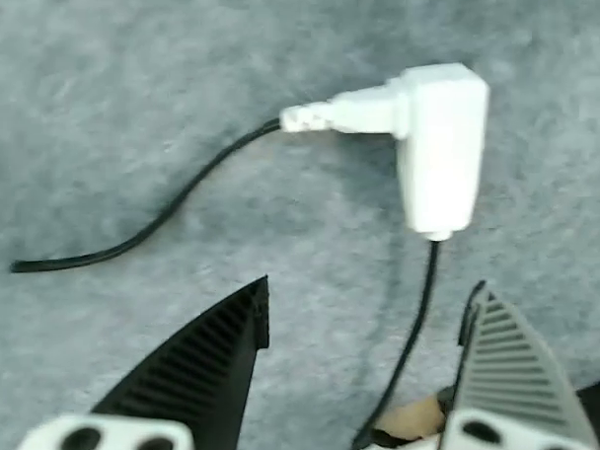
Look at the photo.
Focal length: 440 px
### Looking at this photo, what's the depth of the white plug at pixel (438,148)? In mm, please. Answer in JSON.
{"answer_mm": 135}

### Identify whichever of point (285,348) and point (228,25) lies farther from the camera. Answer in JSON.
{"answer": "point (285,348)"}

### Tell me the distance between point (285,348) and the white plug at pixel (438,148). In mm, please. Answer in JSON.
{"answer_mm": 117}

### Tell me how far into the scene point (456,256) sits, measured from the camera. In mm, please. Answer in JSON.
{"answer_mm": 182}

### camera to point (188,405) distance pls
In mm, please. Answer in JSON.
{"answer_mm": 85}

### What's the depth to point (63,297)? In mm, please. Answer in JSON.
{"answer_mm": 187}

